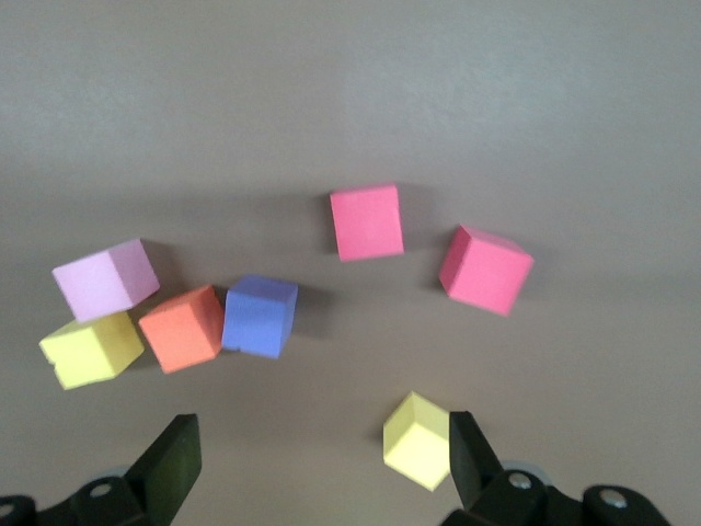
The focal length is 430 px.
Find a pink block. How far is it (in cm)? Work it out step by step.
Pixel: (485, 269)
Edges: (444, 257), (522, 283)
Span in pixels = sqrt((522 - 444)**2 + (283 - 257)**2) = 82 px
Actual span ~ 7.9 cm
Depth = focal length * actual span / span in pixels = 430 * 7.9 / 82 = 41.4 cm
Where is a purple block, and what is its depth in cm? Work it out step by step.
Pixel: (107, 282)
Edges: (96, 253), (118, 311)
Span in pixels = sqrt((118 - 96)**2 + (311 - 253)**2) = 62 px
Actual span ~ 6.0 cm
Depth = focal length * actual span / span in pixels = 430 * 6.0 / 62 = 41.6 cm
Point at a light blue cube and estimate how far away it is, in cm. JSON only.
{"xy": [259, 315], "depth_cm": 40.9}
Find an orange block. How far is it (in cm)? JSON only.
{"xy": [183, 328], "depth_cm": 42.0}
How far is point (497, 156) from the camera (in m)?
0.41
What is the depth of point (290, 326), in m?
0.46
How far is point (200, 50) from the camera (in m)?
0.40
